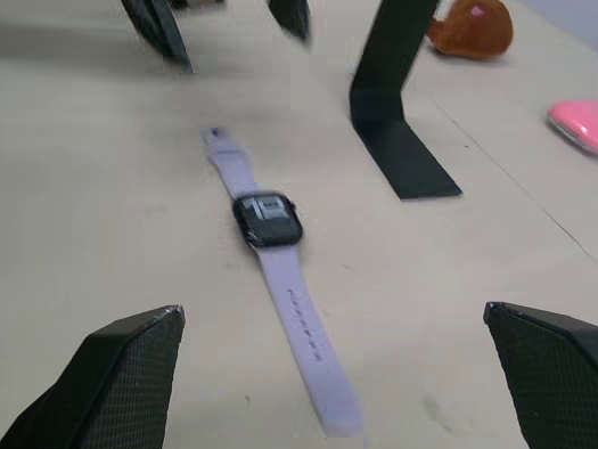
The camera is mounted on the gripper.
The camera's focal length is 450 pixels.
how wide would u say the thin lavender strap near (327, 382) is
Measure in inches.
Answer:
0.8
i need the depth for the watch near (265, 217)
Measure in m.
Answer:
0.274
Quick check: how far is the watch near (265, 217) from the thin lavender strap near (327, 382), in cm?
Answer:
10.6
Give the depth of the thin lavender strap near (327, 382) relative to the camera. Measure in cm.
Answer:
22.7
